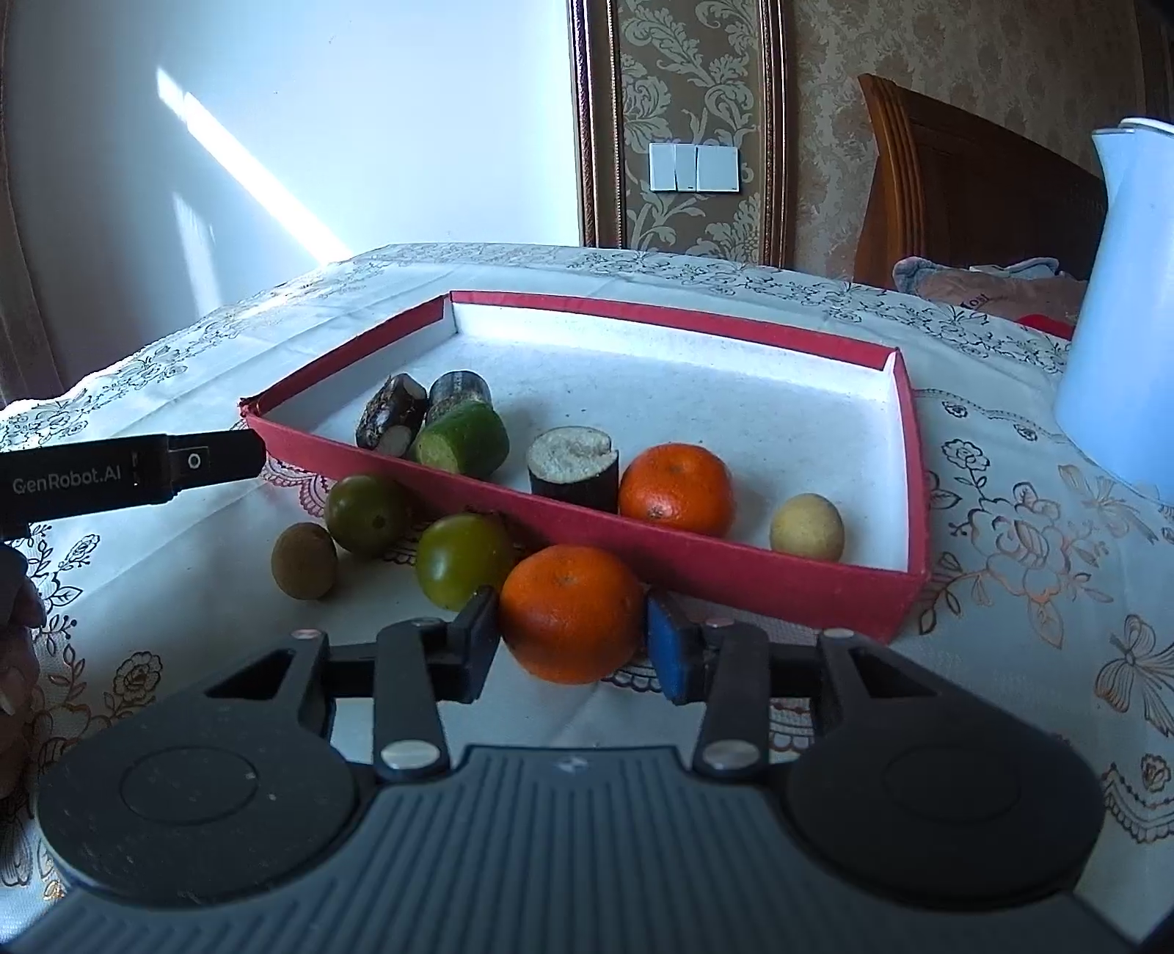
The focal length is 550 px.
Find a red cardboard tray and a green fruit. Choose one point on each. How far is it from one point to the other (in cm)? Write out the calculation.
Red cardboard tray: at (733, 572), depth ~ 16.3 cm
Green fruit: at (464, 559), depth ~ 17.3 cm
Gap in the image plane ~ 8.5 cm
Depth gap = 17.3 - 16.3 = 1.0 cm
Straight-line distance = sqrt(gap in the image plane**2 + depth gap**2) = sqrt(8.5**2 + 1.0**2) = 8.6 cm
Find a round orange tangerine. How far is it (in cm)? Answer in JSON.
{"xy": [571, 613], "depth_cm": 12.5}
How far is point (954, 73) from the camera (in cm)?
83.9
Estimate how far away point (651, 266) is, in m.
0.571
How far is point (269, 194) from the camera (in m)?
0.807
